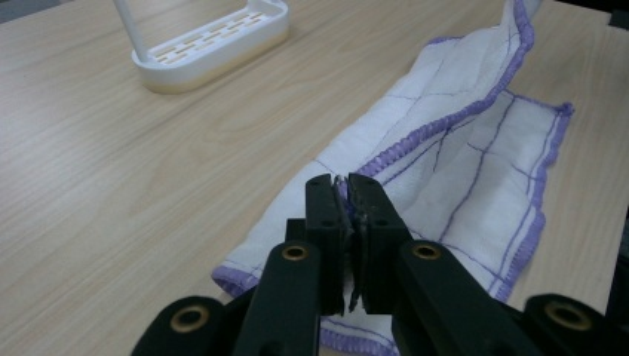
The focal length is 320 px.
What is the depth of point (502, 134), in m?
0.239
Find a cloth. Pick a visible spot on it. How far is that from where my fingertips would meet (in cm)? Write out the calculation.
Where the fingertips would meet: at (341, 199), depth: about 11.4 cm
Cloth: at (466, 156), depth: about 22.2 cm
Ahead = object depth - fingertip depth = 22.2 - 11.4 = 10.8 cm
Right of the fingertips: about 9.5 cm
Down from the fingertips: about -2.3 cm
Straight-line distance = sqrt(ahead^2 + right^2 + down^2) = sqrt(10.8^2 + 9.5^2 + (-2.3)^2) = 14.6 cm
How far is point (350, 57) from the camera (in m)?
0.318
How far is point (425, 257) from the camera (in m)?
0.068
